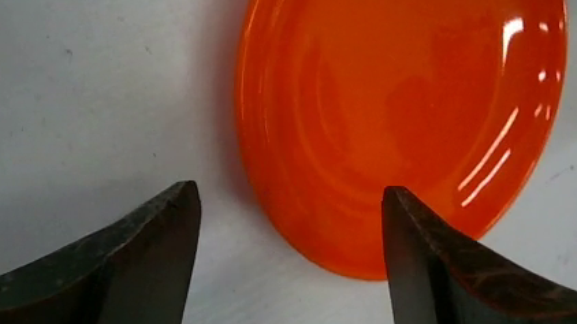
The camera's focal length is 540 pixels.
### I need the distance between the fingertips and the orange-red plate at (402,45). Use centimeters. Leave out the unit.
7.8

